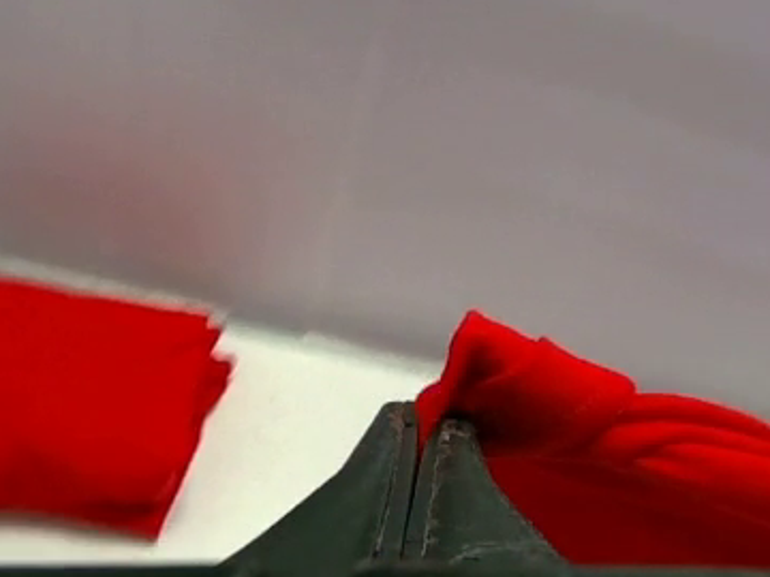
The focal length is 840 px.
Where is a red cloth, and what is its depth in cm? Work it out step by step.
Pixel: (16, 398)
Edge pixels: (6, 510), (49, 290)
Size in pixels = sqrt((49 - 6)^2 + (510 - 290)^2) = 224 px
Actual size: about 17.8 cm
Distance = focal length * actual size / size in pixels = 840 * 17.8 / 224 = 66.8 cm
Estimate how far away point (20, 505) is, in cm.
60.1
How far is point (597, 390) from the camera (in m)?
0.167
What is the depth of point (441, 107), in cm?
65.4
